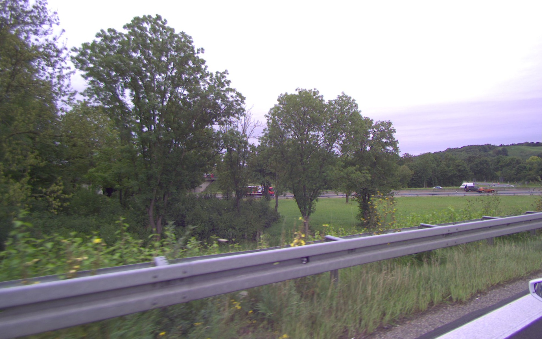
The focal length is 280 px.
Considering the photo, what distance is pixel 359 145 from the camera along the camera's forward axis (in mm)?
35001

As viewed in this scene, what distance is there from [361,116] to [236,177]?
1560cm

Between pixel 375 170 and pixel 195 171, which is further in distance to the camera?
pixel 375 170

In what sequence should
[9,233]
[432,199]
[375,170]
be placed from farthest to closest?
1. [432,199]
2. [375,170]
3. [9,233]

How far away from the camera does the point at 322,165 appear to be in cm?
3224

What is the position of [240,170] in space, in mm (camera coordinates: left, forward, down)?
(3738, 31537, -126)

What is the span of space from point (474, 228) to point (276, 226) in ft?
101

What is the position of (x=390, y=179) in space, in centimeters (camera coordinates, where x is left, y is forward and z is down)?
(-1474, 3495, 92)

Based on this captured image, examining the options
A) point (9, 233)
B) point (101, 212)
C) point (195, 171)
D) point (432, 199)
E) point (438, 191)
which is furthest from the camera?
point (438, 191)

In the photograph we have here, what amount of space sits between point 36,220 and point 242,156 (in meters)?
19.9

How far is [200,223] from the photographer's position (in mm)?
28050

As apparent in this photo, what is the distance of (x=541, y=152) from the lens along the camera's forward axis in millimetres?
6380

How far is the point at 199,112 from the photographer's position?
22.5 meters

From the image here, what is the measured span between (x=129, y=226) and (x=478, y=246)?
25.7 meters

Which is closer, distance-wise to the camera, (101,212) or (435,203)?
(101,212)

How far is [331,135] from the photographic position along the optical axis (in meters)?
27.1

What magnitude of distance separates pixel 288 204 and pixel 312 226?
98.0ft

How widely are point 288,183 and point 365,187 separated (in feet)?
36.8

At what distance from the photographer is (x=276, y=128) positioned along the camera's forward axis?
29101 mm

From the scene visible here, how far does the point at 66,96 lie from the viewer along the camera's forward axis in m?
16.9

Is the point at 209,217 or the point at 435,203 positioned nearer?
the point at 209,217

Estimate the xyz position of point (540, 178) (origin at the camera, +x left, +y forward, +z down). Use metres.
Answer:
(-6.81, 7.07, 0.16)

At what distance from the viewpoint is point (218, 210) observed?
1328 inches
